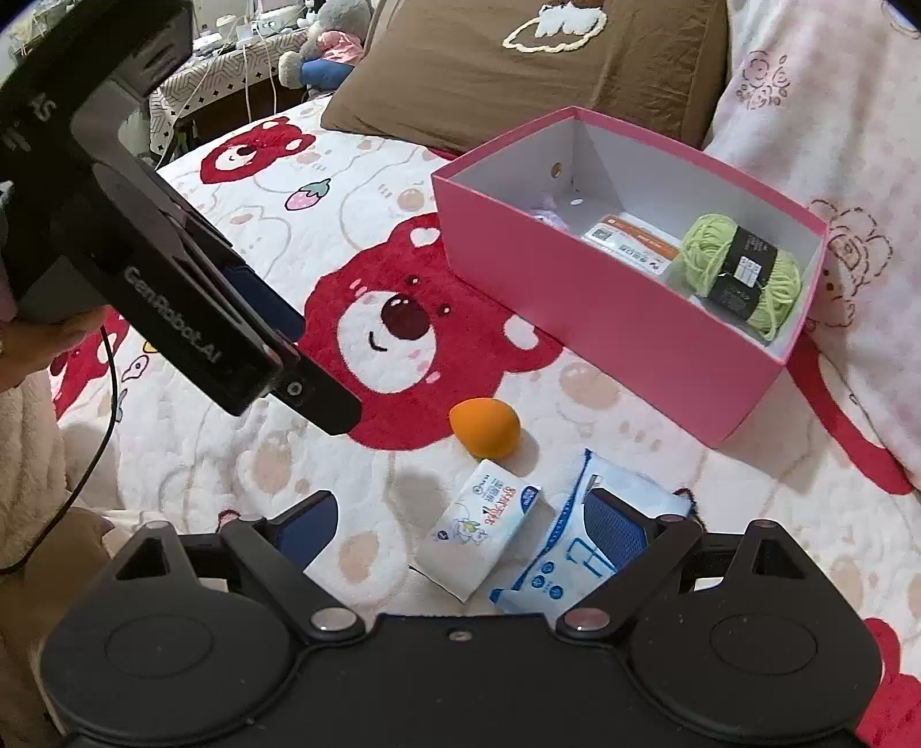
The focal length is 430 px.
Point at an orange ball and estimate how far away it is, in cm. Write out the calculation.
Location: (484, 424)
Opposite edges: (452, 428), (520, 428)
Size in the image = 520 - 452 = 68 px
Physical size ≈ 4.5 cm
Distance from the camera = focal length × physical size / size in the image = 430 × 4.5 / 68 = 28.5 cm
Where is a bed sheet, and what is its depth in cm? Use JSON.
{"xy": [331, 216], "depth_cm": 47.1}
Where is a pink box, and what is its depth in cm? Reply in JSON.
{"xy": [695, 362], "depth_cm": 23.0}
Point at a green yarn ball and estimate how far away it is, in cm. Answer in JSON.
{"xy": [705, 245], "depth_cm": 29.5}
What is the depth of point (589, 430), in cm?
29.1
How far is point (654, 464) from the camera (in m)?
0.270
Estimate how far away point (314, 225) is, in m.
0.465
